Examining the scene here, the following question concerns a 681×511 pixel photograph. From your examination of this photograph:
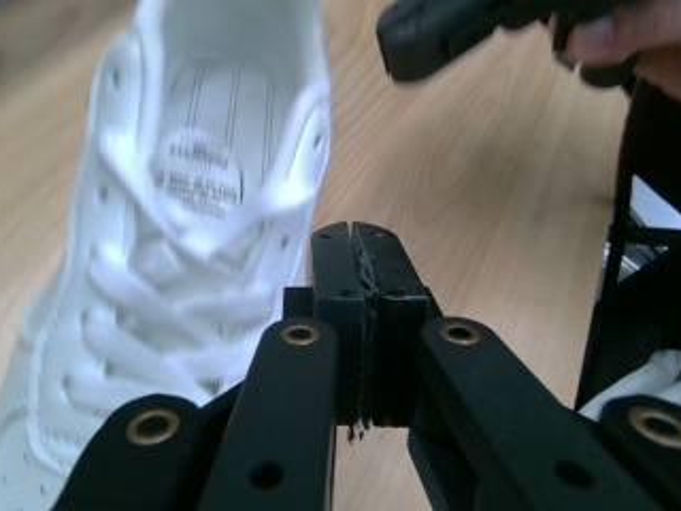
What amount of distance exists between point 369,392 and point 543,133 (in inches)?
13.96

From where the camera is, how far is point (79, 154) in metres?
0.20

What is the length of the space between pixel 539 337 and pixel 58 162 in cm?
27.1

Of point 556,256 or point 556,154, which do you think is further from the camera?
point 556,154

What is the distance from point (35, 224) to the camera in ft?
0.60

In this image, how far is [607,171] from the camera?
0.39 m

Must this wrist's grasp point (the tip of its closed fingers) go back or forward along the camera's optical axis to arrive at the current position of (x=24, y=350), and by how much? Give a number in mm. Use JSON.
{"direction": "forward", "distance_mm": 47}

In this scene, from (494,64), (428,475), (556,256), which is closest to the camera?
(428,475)

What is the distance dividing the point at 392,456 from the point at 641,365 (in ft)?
0.66

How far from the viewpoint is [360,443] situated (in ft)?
0.67

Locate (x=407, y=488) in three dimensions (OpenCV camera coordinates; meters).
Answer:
(0.029, 0.102, 0.204)

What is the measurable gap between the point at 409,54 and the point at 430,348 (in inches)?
5.26

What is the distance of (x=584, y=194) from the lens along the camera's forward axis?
36.2cm

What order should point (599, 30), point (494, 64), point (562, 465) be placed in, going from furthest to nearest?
point (494, 64), point (599, 30), point (562, 465)

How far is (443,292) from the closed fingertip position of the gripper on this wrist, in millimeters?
159

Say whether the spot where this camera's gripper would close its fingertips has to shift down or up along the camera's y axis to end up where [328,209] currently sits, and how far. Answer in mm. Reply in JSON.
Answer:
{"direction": "up", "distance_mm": 31}

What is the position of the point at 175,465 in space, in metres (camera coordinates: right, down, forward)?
(-0.019, 0.023, 0.050)

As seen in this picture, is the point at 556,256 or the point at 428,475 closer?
the point at 428,475

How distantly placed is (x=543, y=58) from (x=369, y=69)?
0.20m

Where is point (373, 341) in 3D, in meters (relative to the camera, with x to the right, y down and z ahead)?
(0.006, 0.015, 0.081)

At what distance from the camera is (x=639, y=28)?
179mm

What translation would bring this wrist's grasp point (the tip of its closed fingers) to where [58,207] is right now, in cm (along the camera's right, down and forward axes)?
(-12.4, -2.7, 7.7)

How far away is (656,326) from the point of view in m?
0.34

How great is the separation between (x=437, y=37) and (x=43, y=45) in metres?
0.20

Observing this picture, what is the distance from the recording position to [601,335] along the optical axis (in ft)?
1.04

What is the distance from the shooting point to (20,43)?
0.709 feet
